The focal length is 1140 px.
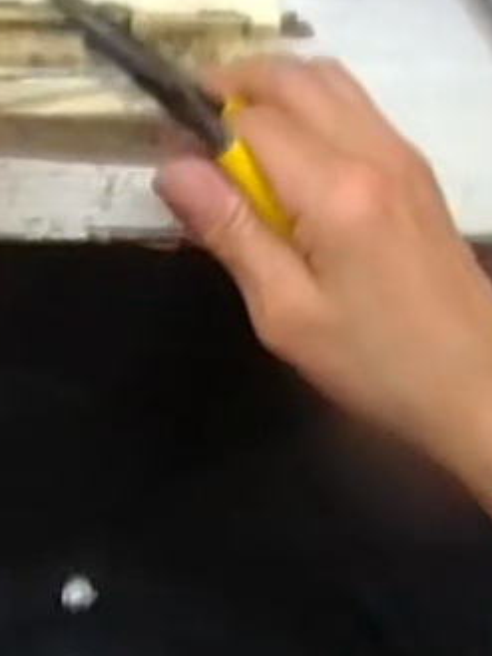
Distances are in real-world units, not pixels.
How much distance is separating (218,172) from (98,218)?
0.091m

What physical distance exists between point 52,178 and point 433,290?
0.152 meters

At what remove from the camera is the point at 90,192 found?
38.6 cm

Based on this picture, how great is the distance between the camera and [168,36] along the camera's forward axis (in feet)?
1.220

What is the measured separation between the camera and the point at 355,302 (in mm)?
287

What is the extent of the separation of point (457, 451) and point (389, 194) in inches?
2.72

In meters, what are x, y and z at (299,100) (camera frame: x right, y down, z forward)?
(0.015, -0.063, 0.313)

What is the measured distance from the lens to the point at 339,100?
319 millimetres

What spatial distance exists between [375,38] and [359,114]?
0.313ft

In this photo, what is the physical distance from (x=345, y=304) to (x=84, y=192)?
13.3 centimetres

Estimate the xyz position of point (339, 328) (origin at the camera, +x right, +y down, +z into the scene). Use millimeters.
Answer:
(24, 0, 291)

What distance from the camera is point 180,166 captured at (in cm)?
30.5

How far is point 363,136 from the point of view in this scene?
0.305 metres

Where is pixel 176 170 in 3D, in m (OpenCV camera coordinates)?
(-0.019, -0.043, 0.305)

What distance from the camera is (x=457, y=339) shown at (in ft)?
0.973

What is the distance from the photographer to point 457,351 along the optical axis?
0.296 metres

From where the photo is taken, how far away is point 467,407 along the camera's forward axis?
29.7 cm
